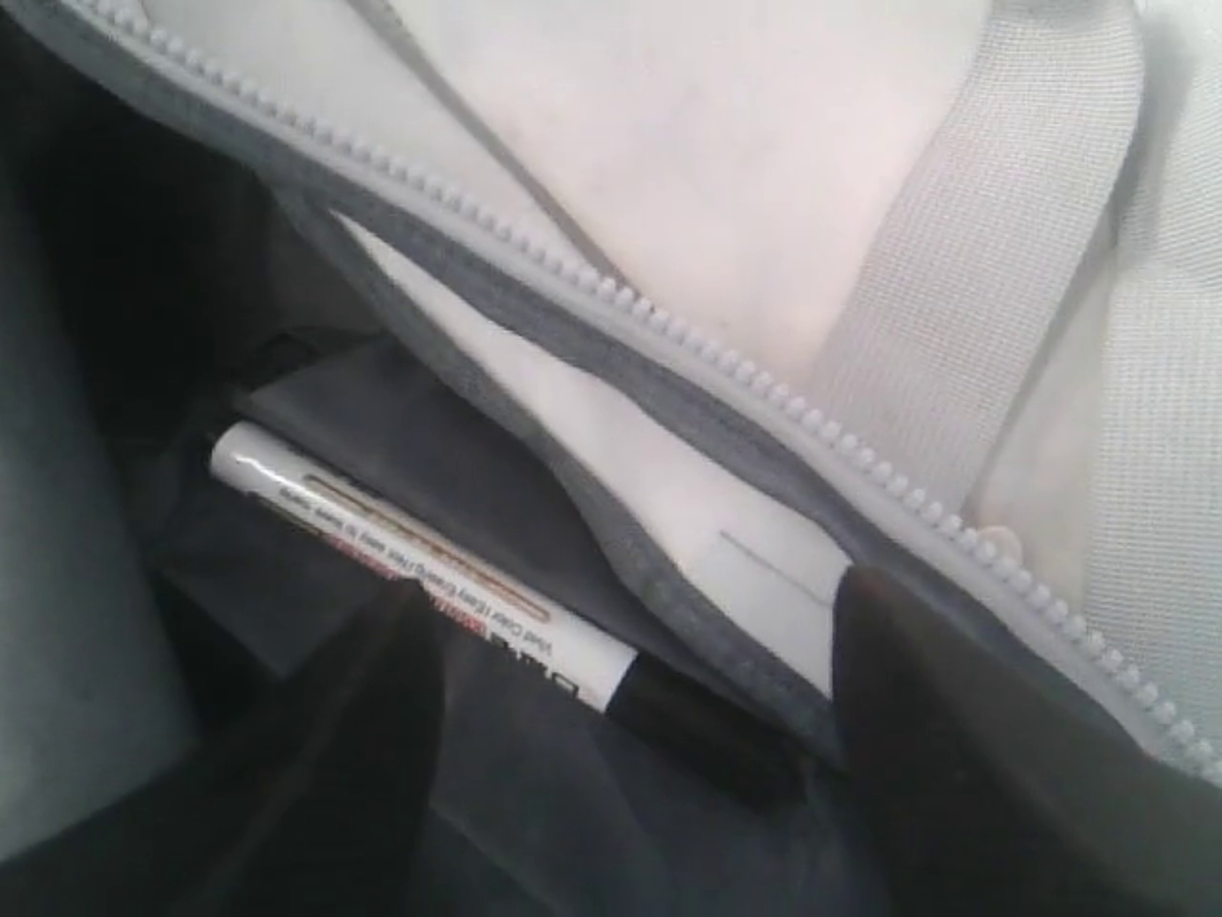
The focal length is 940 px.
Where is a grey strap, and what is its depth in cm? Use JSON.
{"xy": [923, 363], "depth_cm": 19.4}
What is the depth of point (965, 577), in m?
0.15
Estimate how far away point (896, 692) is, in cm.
9.5
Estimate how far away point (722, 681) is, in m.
0.18
